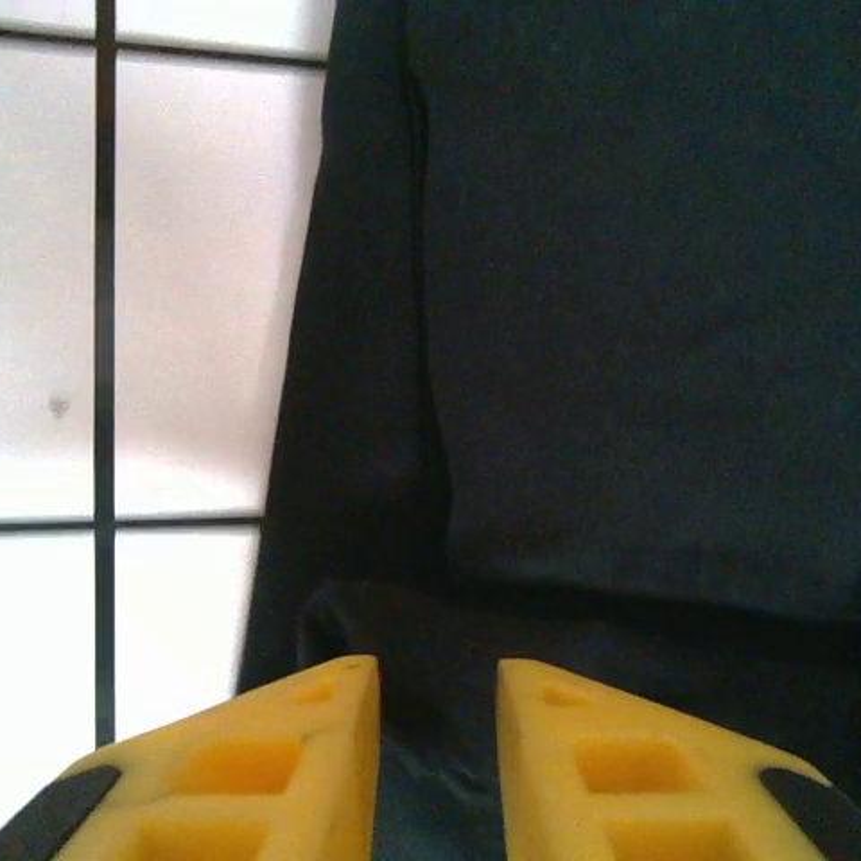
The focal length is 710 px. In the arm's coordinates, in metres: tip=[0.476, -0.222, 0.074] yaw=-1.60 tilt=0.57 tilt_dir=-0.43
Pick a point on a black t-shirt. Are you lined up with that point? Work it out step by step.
Black t-shirt: pixel (643, 390)
Spot straight below the gripper: (374, 619)
Gap right in the image ≈ 0.065 m
Gap up in the image ≈ 0.050 m
Image right, in the arm's axes = (cos(yaw), sin(yaw)) = (cos(-1.60), sin(-1.60)) = (-0.029, -1.000)
Image up, in the arm's axes = (-sin(yaw), cos(yaw)) = (1.000, -0.029)
Move = gap right × image right + gap up × image up = 0.065 × (-0.029, -1.000) + 0.050 × (1.000, -0.029) = (0.048, -0.066) m
Goal = tip + move = (0.476, -0.222) + (0.048, -0.066) = (0.524, -0.288) m
Length of the move = √(0.048² + (-0.066)²) = 0.082 m
Lined up (within 0.02 m)? 0.082 ≥ 0.02, so no
